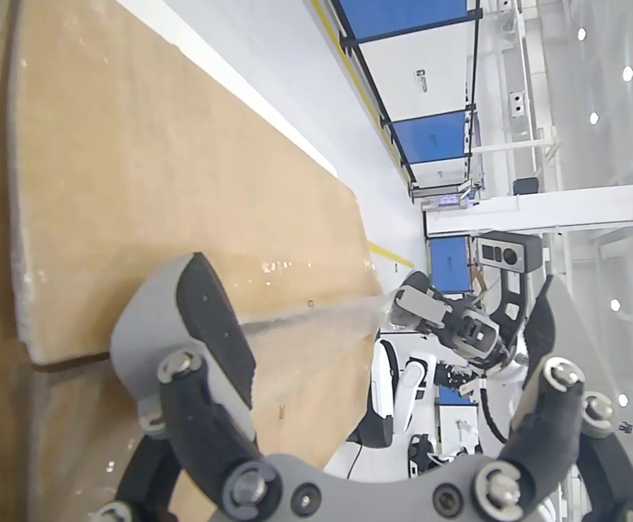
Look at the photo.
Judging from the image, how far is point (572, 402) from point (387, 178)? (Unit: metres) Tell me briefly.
The distance from point (572, 402) to point (387, 178) is 4.442 metres.
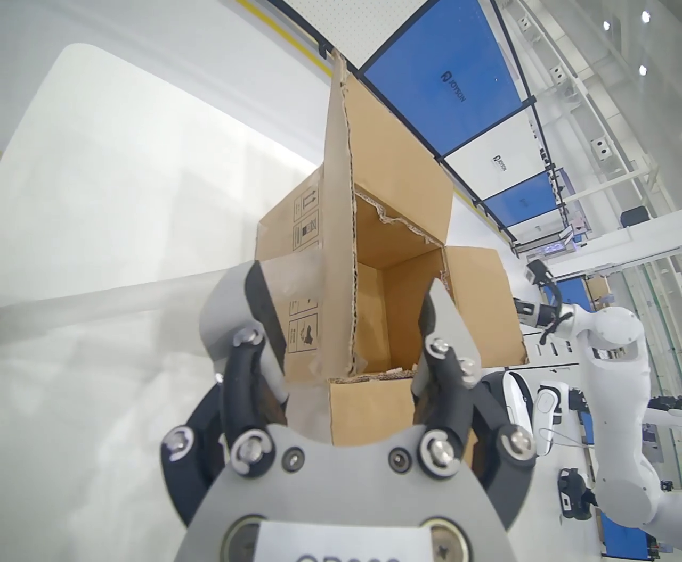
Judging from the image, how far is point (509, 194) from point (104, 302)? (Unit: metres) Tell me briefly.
The distance from point (509, 194) to point (104, 302) is 4.706 metres.
